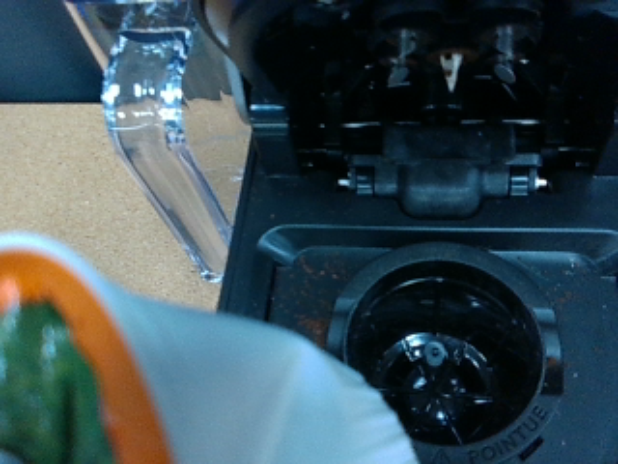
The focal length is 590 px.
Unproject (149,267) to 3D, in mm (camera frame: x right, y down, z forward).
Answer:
(-139, 30, 486)

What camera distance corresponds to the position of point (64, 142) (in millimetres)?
570

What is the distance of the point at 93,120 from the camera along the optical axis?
57.9 centimetres

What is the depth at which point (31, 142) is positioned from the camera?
0.575 metres

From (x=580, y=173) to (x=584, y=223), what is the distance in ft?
0.054

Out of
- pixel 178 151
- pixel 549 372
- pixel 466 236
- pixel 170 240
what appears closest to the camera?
pixel 549 372

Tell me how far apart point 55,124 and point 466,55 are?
0.550 meters

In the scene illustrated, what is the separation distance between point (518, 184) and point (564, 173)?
0.014m

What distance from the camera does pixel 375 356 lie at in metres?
0.185

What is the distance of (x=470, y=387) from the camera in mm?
184

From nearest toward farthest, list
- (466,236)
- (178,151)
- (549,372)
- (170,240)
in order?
(549,372) < (466,236) < (178,151) < (170,240)

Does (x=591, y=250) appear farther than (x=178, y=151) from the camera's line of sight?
No

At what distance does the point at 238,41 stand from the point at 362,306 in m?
0.076

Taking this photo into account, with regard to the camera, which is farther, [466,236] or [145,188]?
[145,188]

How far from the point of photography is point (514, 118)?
0.590 ft

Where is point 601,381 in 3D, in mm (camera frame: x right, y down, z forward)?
(69, 37, 146)

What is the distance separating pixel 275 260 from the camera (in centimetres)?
17.1

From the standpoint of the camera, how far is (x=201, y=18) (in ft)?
0.398

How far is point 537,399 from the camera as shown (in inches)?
5.45

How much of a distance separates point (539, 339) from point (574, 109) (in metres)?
0.068

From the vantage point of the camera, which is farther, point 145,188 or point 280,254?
point 145,188

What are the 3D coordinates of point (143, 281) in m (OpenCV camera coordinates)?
(-0.142, 0.040, 0.480)

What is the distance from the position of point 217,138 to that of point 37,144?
40.5cm
